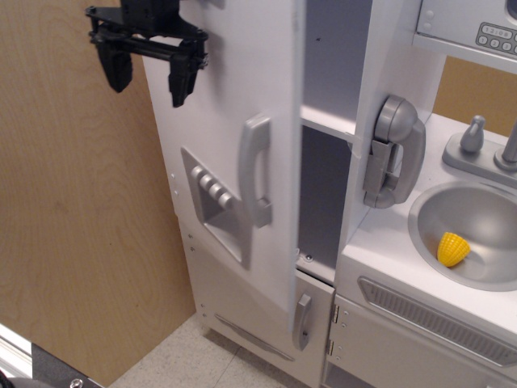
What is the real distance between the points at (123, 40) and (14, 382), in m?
0.27
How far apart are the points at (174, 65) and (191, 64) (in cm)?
1.4
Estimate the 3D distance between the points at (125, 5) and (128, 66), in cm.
7.4
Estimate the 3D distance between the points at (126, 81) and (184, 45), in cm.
8.0
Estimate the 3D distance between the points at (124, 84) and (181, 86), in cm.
6.6
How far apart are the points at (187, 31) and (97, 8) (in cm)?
8.0
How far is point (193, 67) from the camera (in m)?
0.40
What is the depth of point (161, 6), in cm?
37.5
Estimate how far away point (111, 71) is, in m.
0.41
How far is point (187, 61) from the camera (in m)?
0.39
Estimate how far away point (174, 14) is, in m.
0.40
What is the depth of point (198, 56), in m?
0.39
